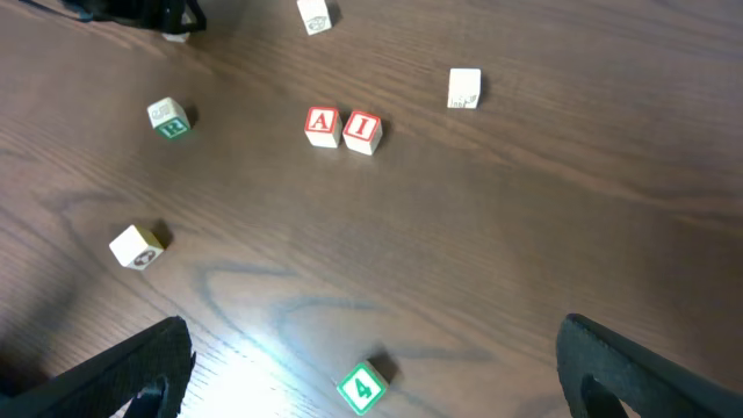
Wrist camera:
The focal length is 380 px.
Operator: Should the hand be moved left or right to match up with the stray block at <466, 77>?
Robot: right
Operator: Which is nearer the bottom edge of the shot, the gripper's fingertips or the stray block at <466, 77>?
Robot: the gripper's fingertips
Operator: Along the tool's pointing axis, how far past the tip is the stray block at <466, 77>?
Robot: approximately 33.2 cm
